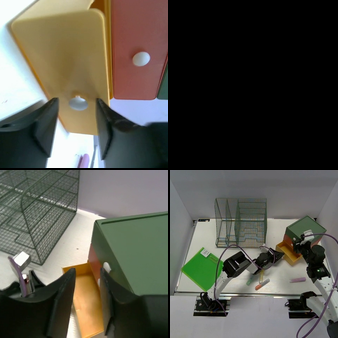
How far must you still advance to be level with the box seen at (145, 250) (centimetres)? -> 8.1
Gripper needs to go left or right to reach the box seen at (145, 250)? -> right
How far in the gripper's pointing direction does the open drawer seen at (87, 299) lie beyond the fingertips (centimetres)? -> 7.1
